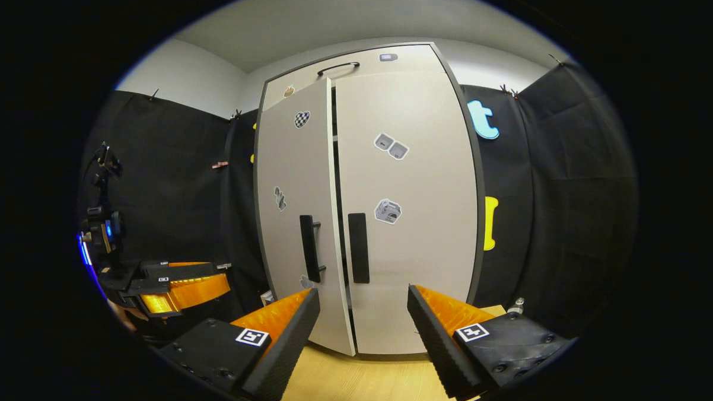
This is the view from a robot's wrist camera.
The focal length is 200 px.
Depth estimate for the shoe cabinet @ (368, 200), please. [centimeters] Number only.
33
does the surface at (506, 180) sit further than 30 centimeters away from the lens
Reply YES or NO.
YES.
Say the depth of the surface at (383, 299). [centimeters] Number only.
33
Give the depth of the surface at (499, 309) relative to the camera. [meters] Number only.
0.56
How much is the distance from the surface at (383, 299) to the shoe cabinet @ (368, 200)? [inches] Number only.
9
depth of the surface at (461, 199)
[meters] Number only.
0.30
